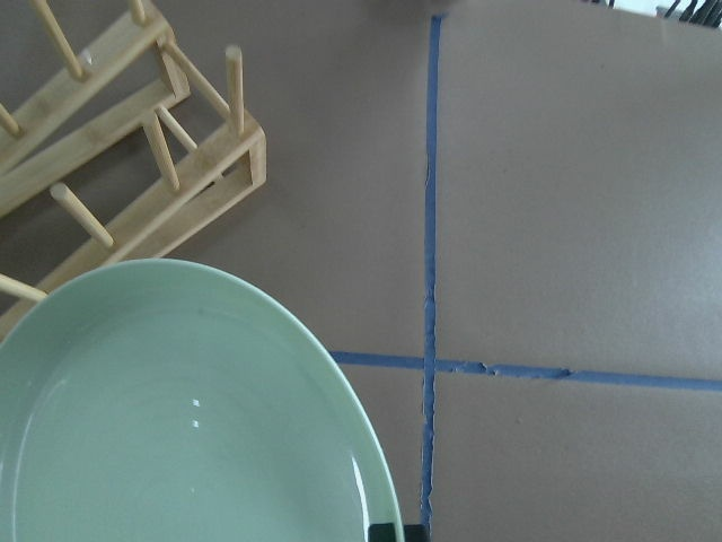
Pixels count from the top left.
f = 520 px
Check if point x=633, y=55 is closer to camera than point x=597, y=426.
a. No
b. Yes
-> a
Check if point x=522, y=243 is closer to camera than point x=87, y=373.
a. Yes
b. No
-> b
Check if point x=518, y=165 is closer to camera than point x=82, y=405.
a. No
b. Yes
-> a
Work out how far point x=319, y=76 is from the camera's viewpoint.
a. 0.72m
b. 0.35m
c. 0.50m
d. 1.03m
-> c
